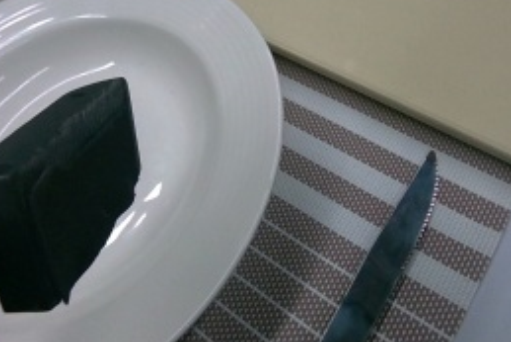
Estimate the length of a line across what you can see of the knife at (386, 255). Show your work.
Real size ≈ 1.5 cm
Endpoints: (371, 247), (405, 266)
Size in the image = √((405 − 371)² + (266 − 247)²) = 39 px
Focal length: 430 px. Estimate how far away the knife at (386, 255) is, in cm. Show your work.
Distance = focal length × real size ÷ size in the image = 430 × 1.5 ÷ 39 = 16.5 cm
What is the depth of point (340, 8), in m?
0.247
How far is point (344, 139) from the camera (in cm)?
20.7
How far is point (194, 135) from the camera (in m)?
0.208
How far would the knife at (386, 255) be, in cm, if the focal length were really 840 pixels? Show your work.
Distance = focal length × real size ÷ size in the image = 840 × 1.5 ÷ 39 = 32.3 cm
